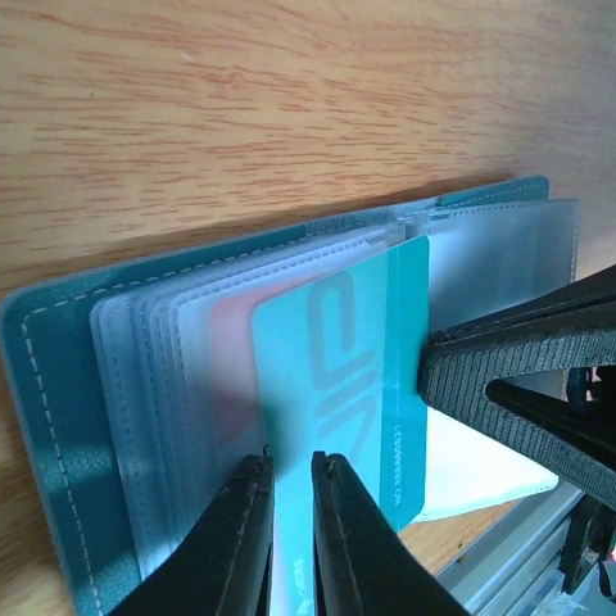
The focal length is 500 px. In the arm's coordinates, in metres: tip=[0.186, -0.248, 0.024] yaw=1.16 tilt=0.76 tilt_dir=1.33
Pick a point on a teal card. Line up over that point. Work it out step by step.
Teal card: pixel (338, 340)
Going straight down, the gripper lands at: (274, 468)
Offset right in the picture ≈ 0.018 m
Offset up in the picture ≈ 0.022 m
Picture right, in the arm's axes = (cos(yaw), sin(yaw)) = (cos(1.16), sin(1.16)) = (0.399, 0.917)
Picture up, in the arm's axes = (-sin(yaw), cos(yaw)) = (-0.917, 0.399)
Move = offset right × picture right + offset up × picture up = 0.018 × (0.399, 0.917) + 0.022 × (-0.917, 0.399) = (-0.013, 0.025) m
Goal = tip + move = (0.186, -0.248) + (-0.013, 0.025) = (0.173, -0.223) m
Distance to move = √((-0.013)² + 0.025²) = 0.028 m
Lined up before moving (within 0.02 m)? 0.028 ≥ 0.02, so no
